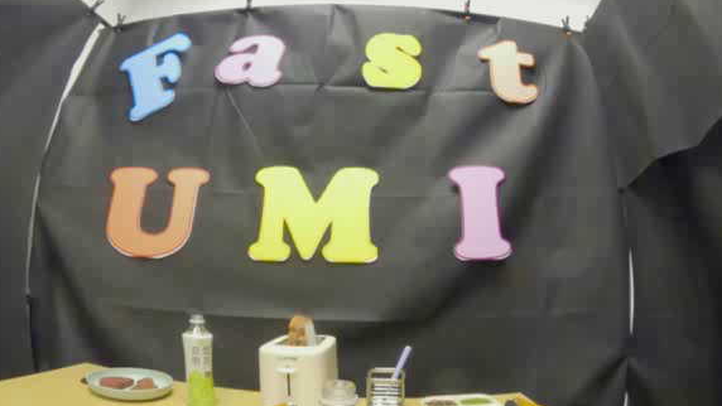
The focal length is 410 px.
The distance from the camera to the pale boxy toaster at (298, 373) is 61.7 centimeters.
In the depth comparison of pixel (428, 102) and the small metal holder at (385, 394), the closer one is the small metal holder at (385, 394).
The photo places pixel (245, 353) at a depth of 91.6 centimeters.
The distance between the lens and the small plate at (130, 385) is 64.8 centimeters.
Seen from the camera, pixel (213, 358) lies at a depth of 90.5 centimeters.
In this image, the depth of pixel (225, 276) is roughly 98.5 centimeters.
